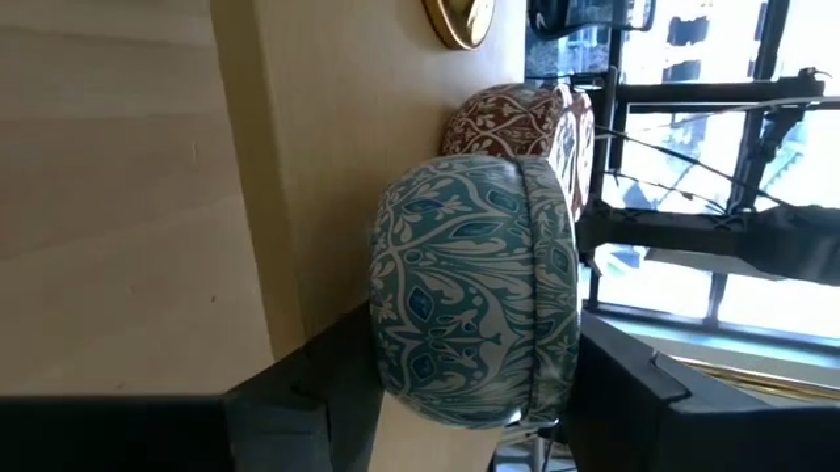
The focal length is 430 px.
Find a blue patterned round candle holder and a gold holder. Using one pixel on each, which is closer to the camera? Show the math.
Blue patterned round candle holder: pixel (477, 310), depth ≈ 7.6 cm
Gold holder: pixel (465, 38), depth ≈ 14.3 cm
Compare the depths: 7.6 < 14.3
Closer: blue patterned round candle holder
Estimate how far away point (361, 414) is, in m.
0.08
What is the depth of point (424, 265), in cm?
7.9
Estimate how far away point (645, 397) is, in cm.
6.2
